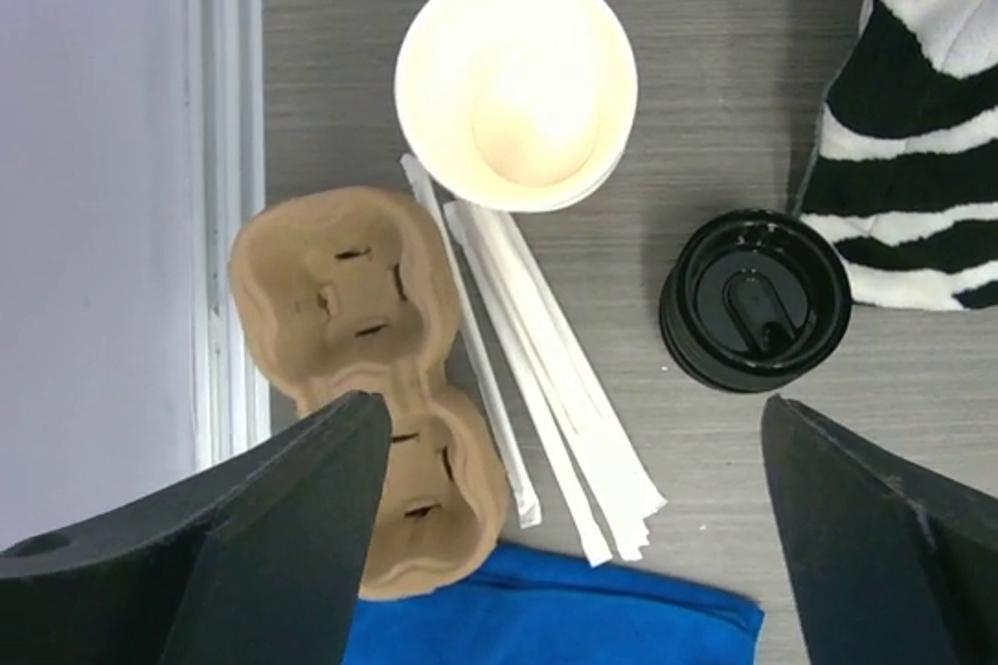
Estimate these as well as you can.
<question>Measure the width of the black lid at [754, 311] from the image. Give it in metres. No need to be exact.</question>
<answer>0.09 m</answer>
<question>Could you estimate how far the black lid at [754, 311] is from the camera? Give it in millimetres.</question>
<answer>372 mm</answer>
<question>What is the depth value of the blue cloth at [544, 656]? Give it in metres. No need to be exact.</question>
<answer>0.44 m</answer>
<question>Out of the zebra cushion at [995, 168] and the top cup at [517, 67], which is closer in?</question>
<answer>the top cup</answer>
